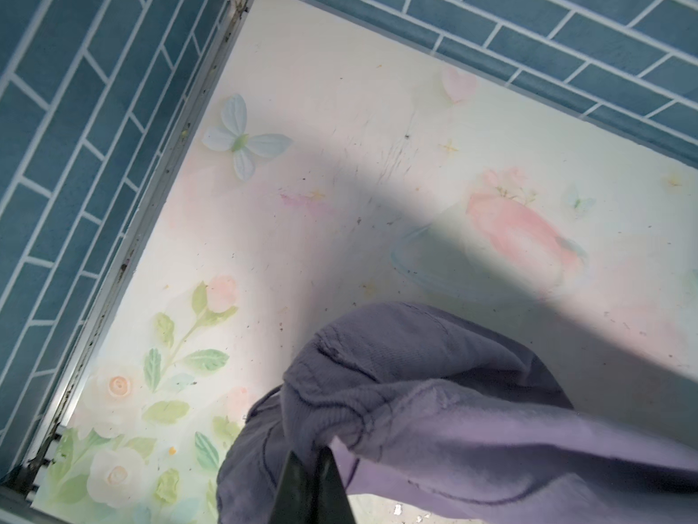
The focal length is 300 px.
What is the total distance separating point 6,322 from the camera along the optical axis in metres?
0.248

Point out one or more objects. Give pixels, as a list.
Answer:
- fabric [423, 410]

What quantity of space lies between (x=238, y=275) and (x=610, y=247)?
527 millimetres

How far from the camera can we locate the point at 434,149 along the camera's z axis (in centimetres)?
45.9

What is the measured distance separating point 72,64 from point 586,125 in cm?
65.7

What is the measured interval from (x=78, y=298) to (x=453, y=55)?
601mm

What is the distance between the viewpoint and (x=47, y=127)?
241 mm

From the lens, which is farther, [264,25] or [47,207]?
[264,25]

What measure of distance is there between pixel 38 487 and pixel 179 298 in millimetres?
260

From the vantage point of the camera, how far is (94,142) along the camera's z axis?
0.970 feet

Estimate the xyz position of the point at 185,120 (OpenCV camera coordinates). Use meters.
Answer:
(-0.232, -0.185, 0.405)

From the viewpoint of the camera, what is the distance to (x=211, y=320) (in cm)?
35.4

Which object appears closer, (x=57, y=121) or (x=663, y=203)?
(x=57, y=121)

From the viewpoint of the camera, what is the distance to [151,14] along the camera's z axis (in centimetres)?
32.6

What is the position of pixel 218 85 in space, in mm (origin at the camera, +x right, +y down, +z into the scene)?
(-186, -229, 413)

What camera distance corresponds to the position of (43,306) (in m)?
0.284

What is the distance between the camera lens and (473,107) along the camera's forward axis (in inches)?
19.12
